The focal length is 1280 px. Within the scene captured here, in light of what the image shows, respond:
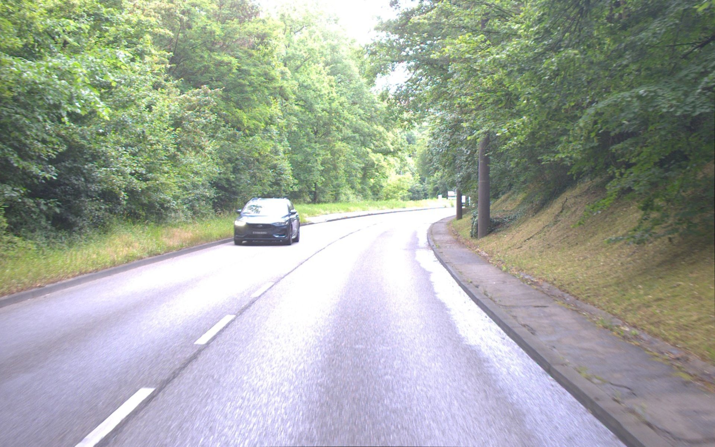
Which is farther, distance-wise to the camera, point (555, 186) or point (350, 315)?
point (555, 186)

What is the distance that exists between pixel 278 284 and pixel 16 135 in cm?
739

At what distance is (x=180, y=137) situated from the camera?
34.3m

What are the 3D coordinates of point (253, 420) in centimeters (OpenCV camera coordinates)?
(-70, 137, 876)

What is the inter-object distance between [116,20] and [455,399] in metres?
23.4

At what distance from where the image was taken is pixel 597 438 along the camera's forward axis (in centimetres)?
821

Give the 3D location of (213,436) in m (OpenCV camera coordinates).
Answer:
(-0.90, 1.37, 8.12)

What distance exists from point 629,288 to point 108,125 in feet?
49.5

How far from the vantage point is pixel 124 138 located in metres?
30.7

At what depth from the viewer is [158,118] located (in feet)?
95.3

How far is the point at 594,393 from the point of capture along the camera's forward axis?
9.56 metres

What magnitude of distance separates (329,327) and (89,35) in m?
14.9

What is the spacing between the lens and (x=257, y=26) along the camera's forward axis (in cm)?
5534

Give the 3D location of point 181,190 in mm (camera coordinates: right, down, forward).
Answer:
(-4719, -757, 34619)

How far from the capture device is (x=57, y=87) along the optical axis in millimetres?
23891

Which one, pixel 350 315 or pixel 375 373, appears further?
pixel 350 315

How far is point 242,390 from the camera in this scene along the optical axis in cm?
1011

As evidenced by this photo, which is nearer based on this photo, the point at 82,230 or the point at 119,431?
the point at 119,431

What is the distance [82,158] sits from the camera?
29125mm

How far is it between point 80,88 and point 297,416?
17.1 m

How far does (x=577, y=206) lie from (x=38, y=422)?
24272 millimetres

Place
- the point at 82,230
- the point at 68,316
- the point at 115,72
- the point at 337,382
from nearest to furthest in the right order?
the point at 337,382, the point at 68,316, the point at 115,72, the point at 82,230

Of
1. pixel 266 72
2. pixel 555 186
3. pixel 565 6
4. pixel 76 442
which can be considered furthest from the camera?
pixel 266 72
